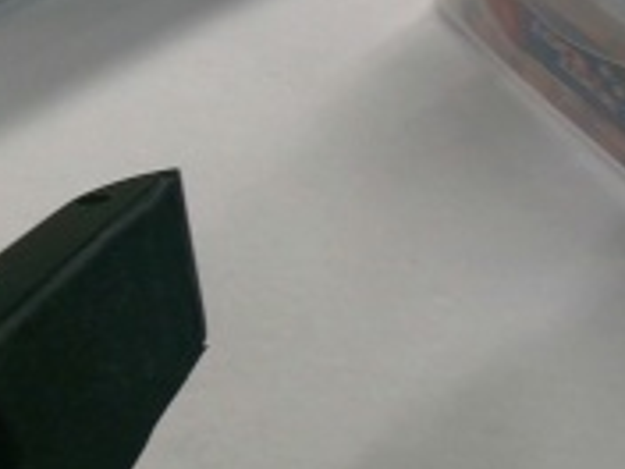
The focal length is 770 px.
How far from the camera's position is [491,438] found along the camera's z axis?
0.145m

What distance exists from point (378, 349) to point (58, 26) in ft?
0.424

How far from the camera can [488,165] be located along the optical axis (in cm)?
17.6

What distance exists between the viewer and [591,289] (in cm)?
15.6

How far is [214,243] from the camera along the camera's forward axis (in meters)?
0.179

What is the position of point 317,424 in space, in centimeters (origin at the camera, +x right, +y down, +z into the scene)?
(0.2, 3.7, 15.3)

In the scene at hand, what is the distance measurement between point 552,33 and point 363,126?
0.051 meters

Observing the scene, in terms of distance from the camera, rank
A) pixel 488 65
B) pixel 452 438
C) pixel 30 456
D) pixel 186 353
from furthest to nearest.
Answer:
pixel 488 65 > pixel 452 438 > pixel 186 353 > pixel 30 456

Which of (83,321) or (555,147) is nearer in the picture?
(83,321)

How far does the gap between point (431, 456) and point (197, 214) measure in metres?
0.077

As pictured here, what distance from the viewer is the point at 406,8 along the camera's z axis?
0.206 meters

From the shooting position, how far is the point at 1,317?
0.072 metres

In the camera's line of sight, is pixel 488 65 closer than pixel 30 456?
No

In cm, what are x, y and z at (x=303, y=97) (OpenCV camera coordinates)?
(-0.1, -3.4, 19.6)

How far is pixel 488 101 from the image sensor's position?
0.610 ft

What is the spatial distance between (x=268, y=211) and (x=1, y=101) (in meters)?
0.078

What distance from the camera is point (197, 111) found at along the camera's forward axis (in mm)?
200

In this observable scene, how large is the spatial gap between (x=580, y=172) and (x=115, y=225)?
117 mm

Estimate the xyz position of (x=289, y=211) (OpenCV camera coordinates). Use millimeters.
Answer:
(-4, -5, 180)

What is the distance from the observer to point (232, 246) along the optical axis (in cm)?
17.8

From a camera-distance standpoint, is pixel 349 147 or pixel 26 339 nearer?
pixel 26 339

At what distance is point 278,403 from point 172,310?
0.213 ft

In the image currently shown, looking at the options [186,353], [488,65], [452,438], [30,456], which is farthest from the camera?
[488,65]
